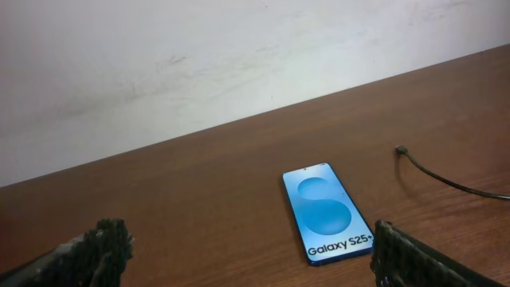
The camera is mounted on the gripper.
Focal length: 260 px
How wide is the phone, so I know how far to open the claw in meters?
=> 0.074 m
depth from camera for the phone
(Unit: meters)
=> 0.286 m
